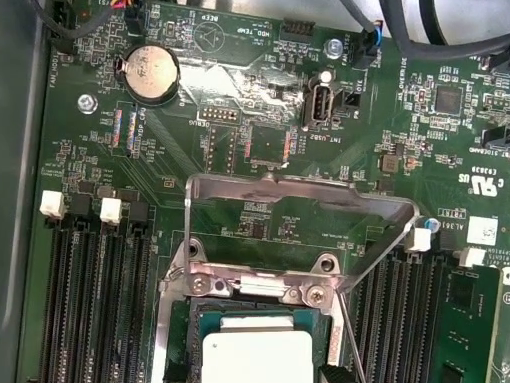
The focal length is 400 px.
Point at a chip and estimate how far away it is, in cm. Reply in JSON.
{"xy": [448, 96], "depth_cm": 16.6}
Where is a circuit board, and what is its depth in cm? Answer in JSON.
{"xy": [404, 137], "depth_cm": 16.6}
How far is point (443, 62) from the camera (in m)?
0.166
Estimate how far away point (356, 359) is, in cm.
16.5
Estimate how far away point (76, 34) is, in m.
0.139
